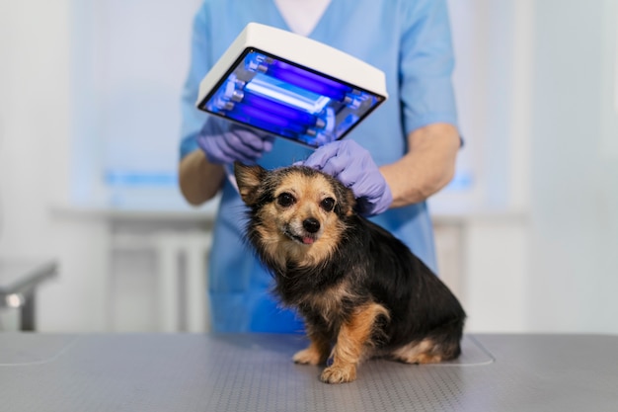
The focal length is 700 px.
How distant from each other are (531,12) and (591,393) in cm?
187

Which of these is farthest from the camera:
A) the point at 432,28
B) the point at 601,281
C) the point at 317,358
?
the point at 601,281

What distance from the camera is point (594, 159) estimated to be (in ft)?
5.90

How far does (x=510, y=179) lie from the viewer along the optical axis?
2605mm

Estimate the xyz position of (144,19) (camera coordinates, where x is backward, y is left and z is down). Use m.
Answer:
(-2.61, 0.61, -0.70)

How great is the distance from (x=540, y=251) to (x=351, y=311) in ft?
4.97

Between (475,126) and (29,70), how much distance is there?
1.67 meters

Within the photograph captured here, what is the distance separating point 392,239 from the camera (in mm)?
1195

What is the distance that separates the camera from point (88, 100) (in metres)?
2.57

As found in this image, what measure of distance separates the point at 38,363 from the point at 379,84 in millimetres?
708

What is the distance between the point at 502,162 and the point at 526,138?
130 millimetres

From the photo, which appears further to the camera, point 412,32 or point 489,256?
point 489,256

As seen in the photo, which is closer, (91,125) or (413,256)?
(413,256)

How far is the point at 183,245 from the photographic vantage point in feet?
8.41

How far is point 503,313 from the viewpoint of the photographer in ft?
8.68

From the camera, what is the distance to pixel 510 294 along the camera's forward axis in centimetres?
264

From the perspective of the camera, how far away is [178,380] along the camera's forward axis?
104cm

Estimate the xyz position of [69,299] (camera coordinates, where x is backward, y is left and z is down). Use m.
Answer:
(-2.56, 0.88, 0.34)

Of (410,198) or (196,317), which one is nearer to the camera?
(410,198)

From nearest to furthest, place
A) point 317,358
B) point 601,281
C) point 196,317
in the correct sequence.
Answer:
point 317,358 < point 601,281 < point 196,317

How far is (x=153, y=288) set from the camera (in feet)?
8.75

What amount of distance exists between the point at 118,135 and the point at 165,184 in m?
0.25

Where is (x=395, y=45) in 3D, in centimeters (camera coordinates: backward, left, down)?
(-147, -18, -34)
